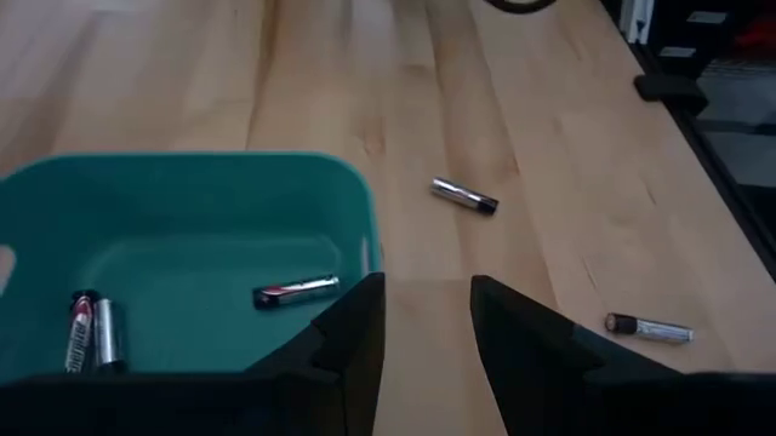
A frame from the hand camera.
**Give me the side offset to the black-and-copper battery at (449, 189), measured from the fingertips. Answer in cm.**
right 2.6

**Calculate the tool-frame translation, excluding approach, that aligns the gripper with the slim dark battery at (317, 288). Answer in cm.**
left 4.9 and down 4.7

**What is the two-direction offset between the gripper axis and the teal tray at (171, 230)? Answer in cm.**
left 12.7 and down 2.0

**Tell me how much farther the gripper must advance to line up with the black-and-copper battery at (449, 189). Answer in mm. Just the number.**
145

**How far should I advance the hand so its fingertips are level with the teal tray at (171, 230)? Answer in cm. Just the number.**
9.7

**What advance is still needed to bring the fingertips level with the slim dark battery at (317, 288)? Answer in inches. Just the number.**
3.3

